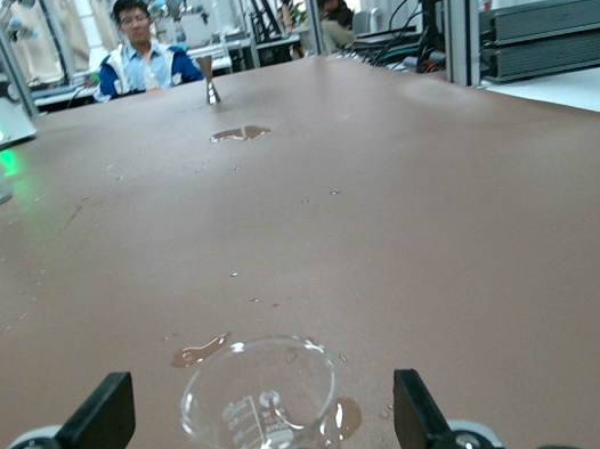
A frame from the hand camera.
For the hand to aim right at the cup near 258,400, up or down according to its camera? down
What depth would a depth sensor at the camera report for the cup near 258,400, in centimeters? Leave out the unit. 21.4
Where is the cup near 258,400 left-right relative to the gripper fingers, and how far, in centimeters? 0.7 to the left
